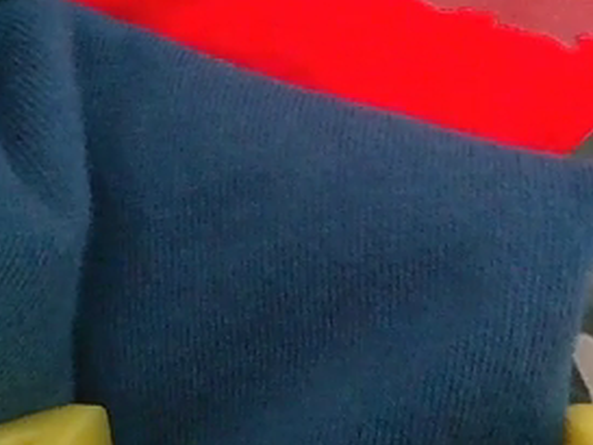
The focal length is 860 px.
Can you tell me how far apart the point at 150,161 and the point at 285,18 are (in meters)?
0.026

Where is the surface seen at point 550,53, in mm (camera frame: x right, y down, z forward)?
(31, -21, 102)

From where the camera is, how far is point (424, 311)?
86 mm

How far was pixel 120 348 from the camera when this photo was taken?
0.293 feet

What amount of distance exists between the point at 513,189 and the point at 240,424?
0.121 ft

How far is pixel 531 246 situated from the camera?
8.6 centimetres

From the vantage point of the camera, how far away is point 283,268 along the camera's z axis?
88 millimetres

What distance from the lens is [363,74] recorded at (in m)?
0.102

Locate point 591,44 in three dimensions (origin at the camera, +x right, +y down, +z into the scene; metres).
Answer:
(0.036, -0.022, 0.102)

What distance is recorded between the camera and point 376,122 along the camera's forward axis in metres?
0.092

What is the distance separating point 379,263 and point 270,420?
1.9 cm

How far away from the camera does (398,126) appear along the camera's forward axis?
0.300ft

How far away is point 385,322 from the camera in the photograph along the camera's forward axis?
0.285 feet

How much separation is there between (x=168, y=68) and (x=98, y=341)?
0.100ft

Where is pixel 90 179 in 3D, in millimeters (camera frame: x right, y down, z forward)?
(-22, -5, 92)

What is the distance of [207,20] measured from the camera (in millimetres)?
102

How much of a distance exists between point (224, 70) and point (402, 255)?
2.9cm

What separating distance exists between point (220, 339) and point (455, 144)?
3.2 cm
